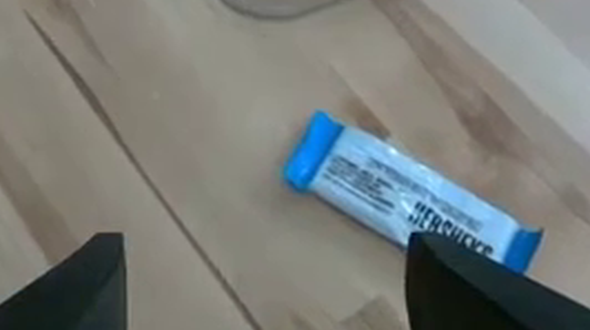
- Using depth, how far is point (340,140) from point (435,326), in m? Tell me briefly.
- From point (340,140) to point (435,326) it is 0.170 m.
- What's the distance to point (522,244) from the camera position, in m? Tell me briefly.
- Point (522,244) lies at roughly 0.259 m from the camera.
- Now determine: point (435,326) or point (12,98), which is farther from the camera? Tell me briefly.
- Of point (435,326) and point (12,98), the one sitting further away is point (12,98).
